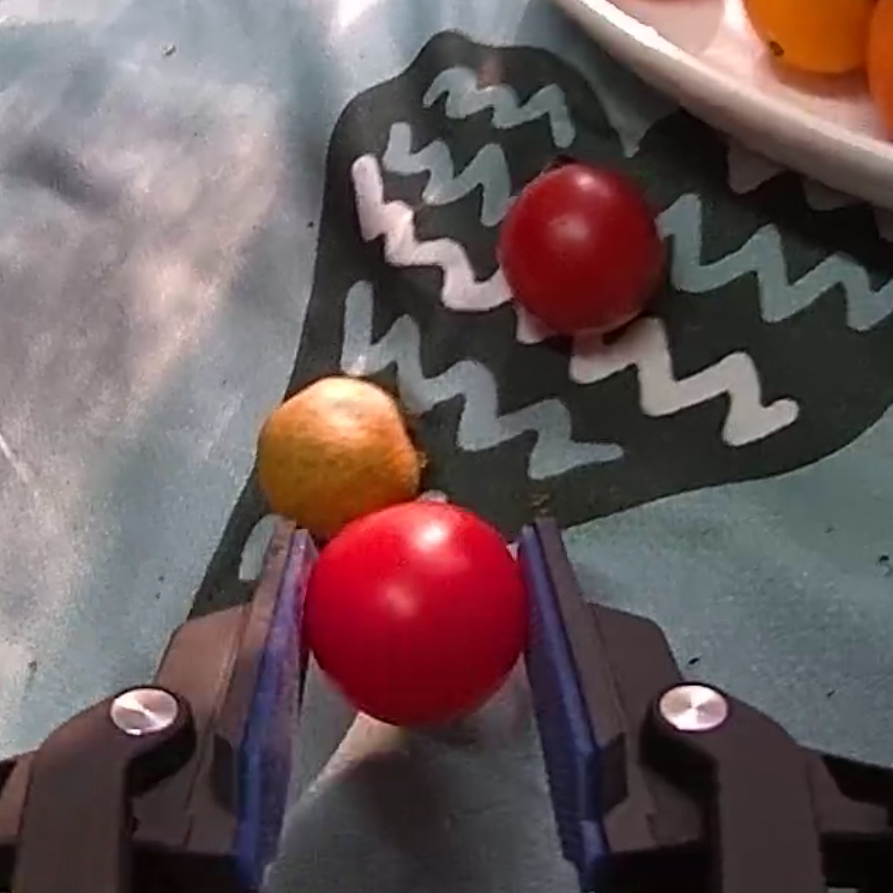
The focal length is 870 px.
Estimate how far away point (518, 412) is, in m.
0.15
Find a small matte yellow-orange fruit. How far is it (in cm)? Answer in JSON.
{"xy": [339, 454], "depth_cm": 13.6}
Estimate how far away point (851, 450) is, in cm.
13.3
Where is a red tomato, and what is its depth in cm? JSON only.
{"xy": [414, 611], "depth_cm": 10.5}
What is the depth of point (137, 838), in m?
0.07
